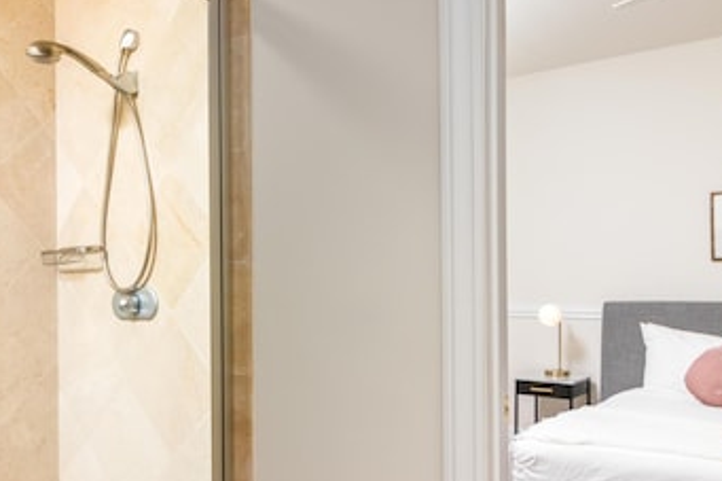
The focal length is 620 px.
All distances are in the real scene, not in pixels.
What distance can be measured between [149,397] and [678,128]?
3.84 m

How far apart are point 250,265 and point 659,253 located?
344 cm

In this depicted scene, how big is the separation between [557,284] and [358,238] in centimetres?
344

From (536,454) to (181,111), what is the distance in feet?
6.06

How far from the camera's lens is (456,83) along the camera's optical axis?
1.37m

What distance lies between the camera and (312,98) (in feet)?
5.15

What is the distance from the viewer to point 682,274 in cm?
423

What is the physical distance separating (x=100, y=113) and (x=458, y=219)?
3.25ft

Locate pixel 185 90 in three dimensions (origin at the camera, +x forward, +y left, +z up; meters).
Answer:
(1.73, 0.49, 0.41)

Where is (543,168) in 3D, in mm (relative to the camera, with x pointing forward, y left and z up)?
(4716, -1261, 489)

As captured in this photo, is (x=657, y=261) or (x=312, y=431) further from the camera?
(x=657, y=261)

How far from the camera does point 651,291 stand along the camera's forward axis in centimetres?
431

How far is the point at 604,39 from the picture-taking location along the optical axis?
413cm

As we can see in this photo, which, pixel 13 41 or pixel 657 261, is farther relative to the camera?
pixel 657 261

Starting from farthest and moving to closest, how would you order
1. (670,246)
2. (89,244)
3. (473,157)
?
(670,246), (89,244), (473,157)

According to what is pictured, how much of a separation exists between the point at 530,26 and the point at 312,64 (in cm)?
264

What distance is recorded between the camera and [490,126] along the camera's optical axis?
1.35 metres

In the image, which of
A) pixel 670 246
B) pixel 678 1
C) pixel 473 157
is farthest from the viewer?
pixel 670 246

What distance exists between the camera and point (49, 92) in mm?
1540

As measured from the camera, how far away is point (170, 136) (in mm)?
1705

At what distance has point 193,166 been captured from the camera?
1705 millimetres

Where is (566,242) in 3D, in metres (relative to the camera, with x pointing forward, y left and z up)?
(4.61, -1.41, -0.04)

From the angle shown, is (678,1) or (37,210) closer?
(37,210)
